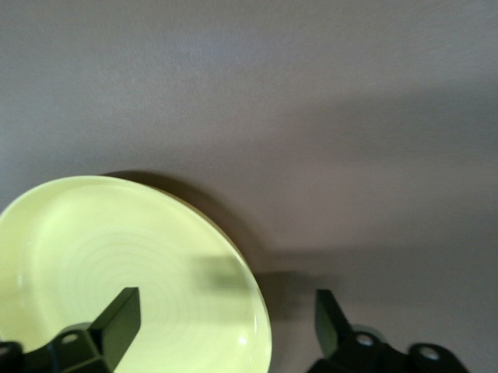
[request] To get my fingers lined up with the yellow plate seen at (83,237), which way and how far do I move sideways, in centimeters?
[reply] 9.0 left
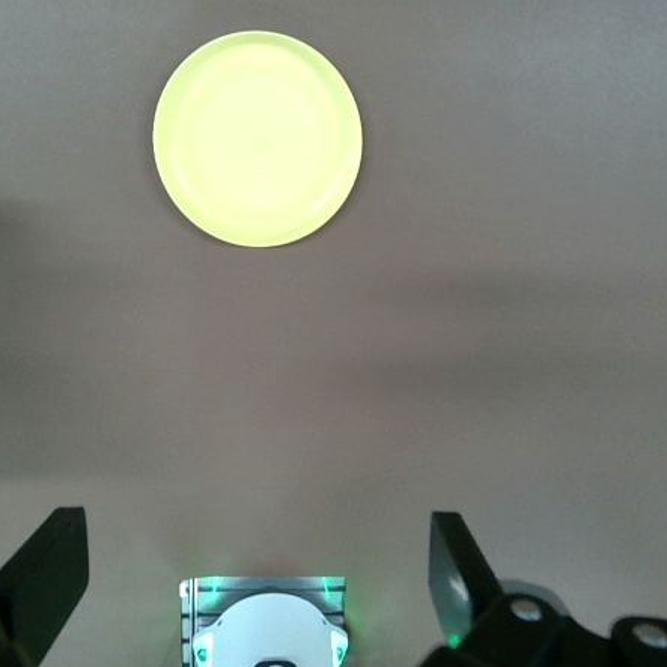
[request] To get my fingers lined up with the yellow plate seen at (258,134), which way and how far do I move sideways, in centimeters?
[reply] 2.6 left
